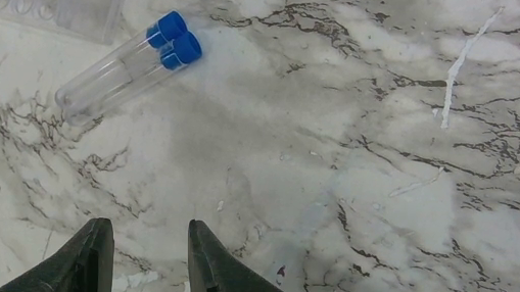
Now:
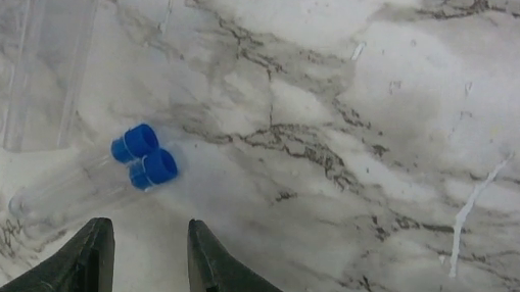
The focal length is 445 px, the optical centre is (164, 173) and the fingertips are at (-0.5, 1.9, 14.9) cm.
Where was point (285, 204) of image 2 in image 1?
[294, 75]
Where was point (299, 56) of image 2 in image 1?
out of view
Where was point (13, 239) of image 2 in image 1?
[56, 132]
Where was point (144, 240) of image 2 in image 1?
[169, 121]
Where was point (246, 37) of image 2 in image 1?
out of view
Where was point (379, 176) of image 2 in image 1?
[380, 40]
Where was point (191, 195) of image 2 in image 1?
[212, 76]
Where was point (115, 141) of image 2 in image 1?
[150, 27]
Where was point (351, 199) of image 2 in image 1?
[354, 64]
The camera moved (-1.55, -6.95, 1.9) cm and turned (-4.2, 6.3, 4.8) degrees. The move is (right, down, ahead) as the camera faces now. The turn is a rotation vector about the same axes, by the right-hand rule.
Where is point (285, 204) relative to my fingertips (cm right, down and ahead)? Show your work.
Match in image 1: (294, 75)
Lens distortion: small
With the camera's turn undone = (294, 75) rotated by (4.2, -6.3, -4.8) degrees = (235, 35)
Shift in y = 35 − 204 = -169 px
Pixels from centre = 35 − 173 = -138 px
Depth = (focal length × move down − pixels from centre × move ahead) ÷ shift = (445 × (-6.95) − (-138) × 1.9) ÷ (-169) = (-3092.75 − (-262.2)) ÷ (-169) = -2830.55 ÷ (-169) = 16.7 cm
Right of the camera = (x − centre x) × depth ÷ focal length = (285 − 164) × 16.7 ÷ 445 = 4.5 cm
Down from the camera = (y − centre y) × depth ÷ focal length = (204 − 173) × 16.7 ÷ 445 = 1.2 cm
From the fingertips = (right, down, depth) − fingertips = (4.5, 1.2, 16.7) − (-0.5, 1.9, 14.9) = (5.0, -0.7, 1.8) cm
Between the fingers? no
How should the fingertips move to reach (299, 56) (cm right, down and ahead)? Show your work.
Match in image 1: out of view, so can't triangulate
Depth ≈ 15.8 cm
Right of the camera = (x − centre x) × depth ÷ focal length = (299 − 164) × 15.8 ÷ 445 = 4.8 cm
Down from the camera = (y − centre y) × depth ÷ focal length = (56 − 173) × 15.8 ÷ 445 = -4.2 cm
From the fingertips = (right, down, depth) − fingertips = (4.8, -4.2, 15.8) − (-0.5, 1.9, 14.9) = (5.3, -6.1, 0.9) cm
Between the fingers? no
